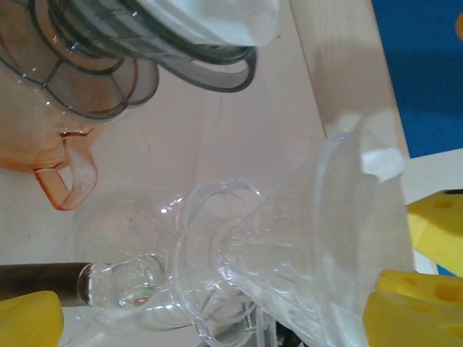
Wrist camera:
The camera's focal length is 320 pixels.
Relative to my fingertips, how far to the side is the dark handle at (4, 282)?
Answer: 4 in left.
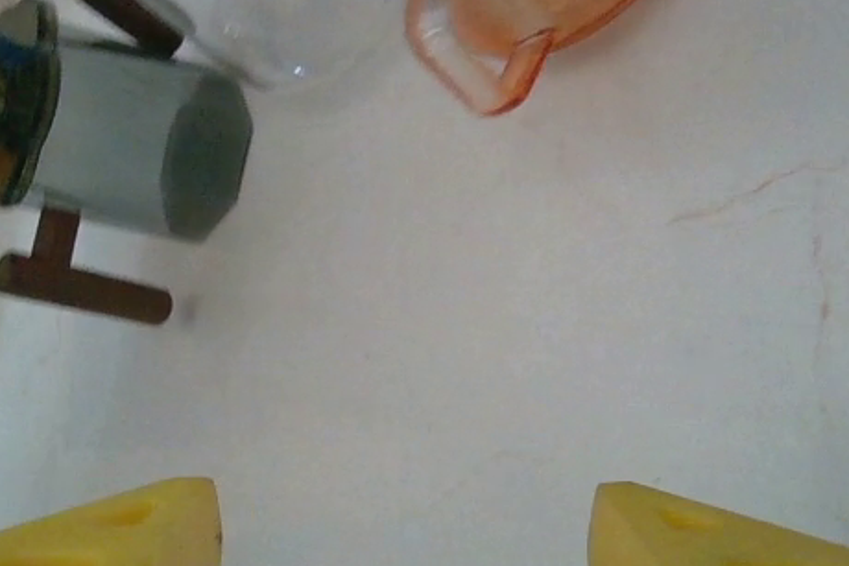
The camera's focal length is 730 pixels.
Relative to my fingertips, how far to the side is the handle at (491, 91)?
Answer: 1 in right.
